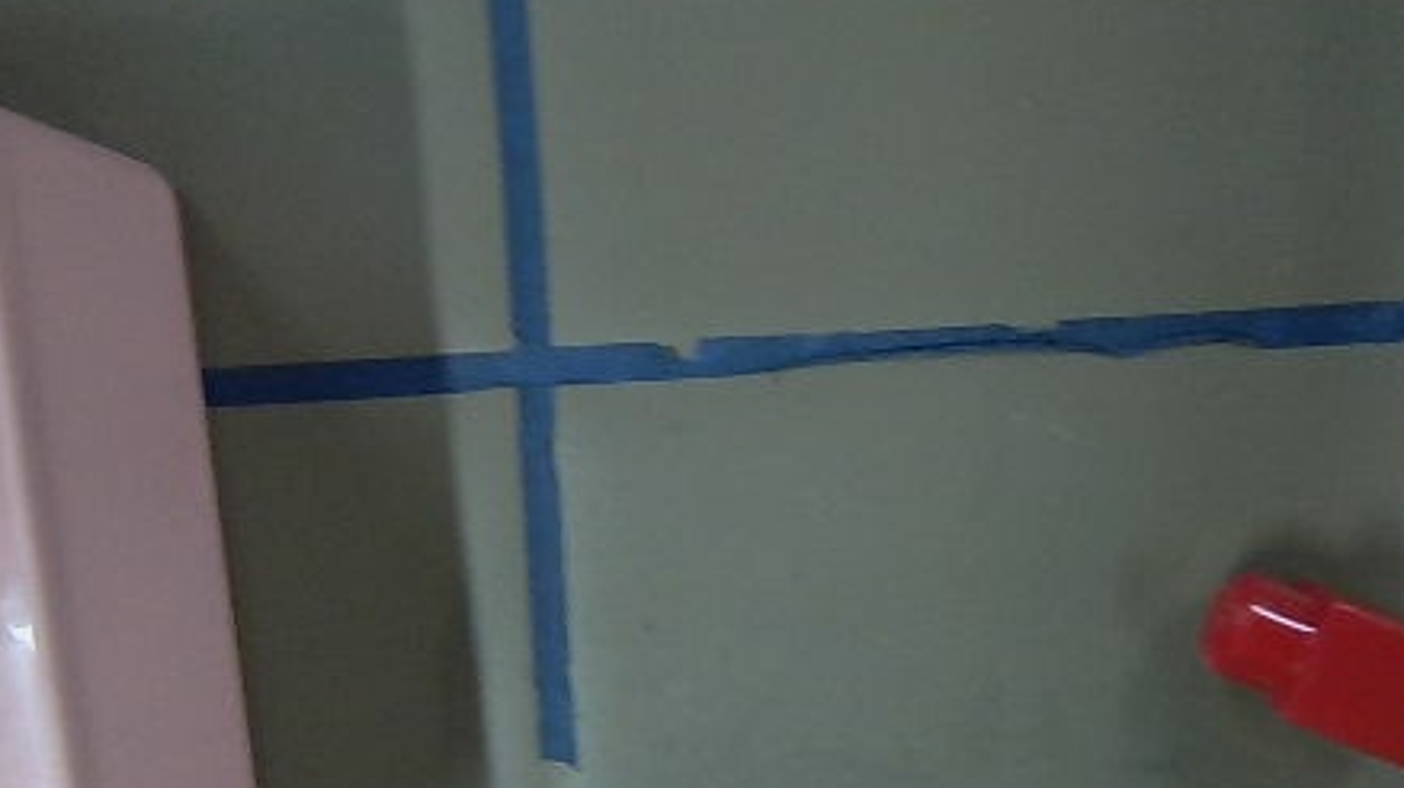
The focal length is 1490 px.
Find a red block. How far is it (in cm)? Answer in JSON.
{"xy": [1351, 674], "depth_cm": 34.2}
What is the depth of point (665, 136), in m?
0.358
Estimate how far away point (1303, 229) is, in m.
0.356
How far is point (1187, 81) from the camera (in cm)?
35.1
